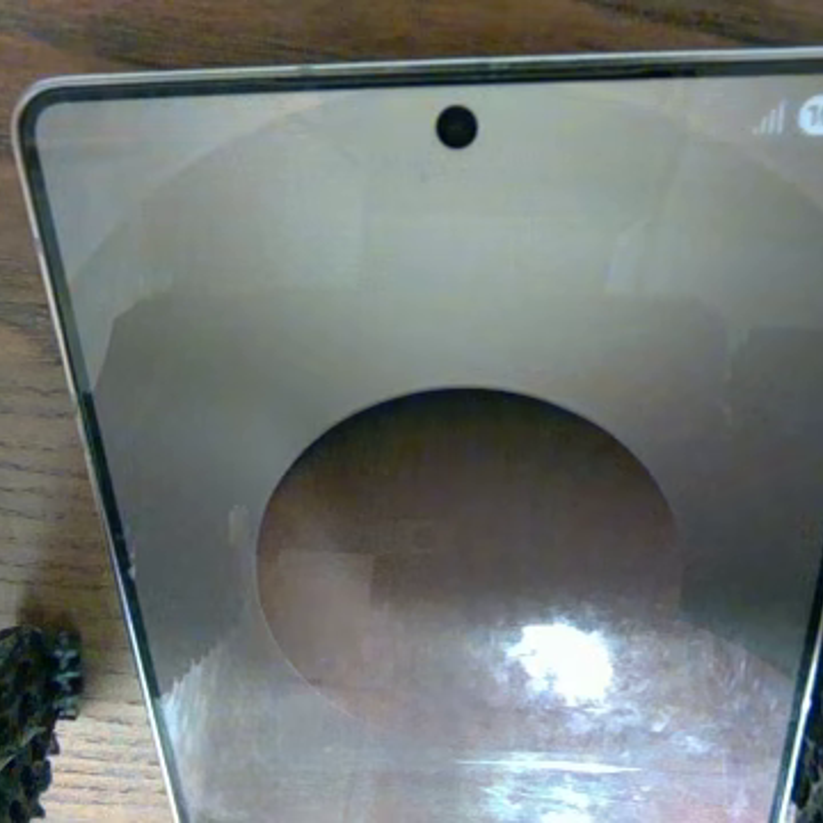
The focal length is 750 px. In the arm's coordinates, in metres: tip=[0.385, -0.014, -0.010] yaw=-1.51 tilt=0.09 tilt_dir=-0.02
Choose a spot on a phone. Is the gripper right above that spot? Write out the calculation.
Phone: at (472, 298)
Spot straight below the gripper: (428, 674)
Gap right in the image ≈ 0.004 m
Gap up in the image ≈ 0.051 m
Image right, in the arm's axes = (cos(yaw), sin(yaw)) = (cos(-1.51), sin(-1.51)) = (0.061, -0.998)
Image up, in the arm's axes = (-sin(yaw), cos(yaw)) = (0.998, 0.061)
Move = gap right × image right + gap up × image up = 0.004 × (0.061, -0.998) + 0.051 × (0.998, 0.061) = (0.051, -0.001) m
Target = tip + move = (0.385, -0.014) + (0.051, -0.001) = (0.436, -0.015) m
Distance to move = √(0.051² + (-0.001)²) = 0.051 m
Lined up (within 0.02 m)? 0.051 ≥ 0.02, so no
